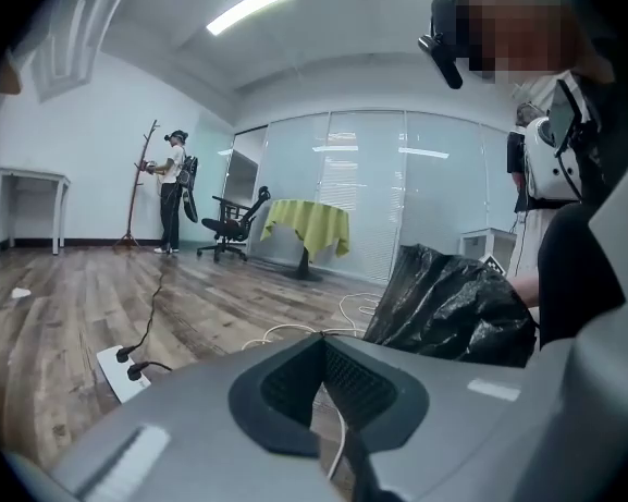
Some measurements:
Of the spot at (308, 182) and the spot at (256, 236), the lower depth value goes to the spot at (308, 182).
As far as I can tell, the yellow-draped table near (305, 224) is 1.37 m from the camera.
The spot at (320, 169) and the yellow-draped table near (305, 224) sit about 1.29 m from each other.
Of the spot at (192, 281) and the spot at (177, 159), the one in front from the camera's view is the spot at (192, 281).
The spot at (305, 188) has a depth from the camera of 2.31 m.
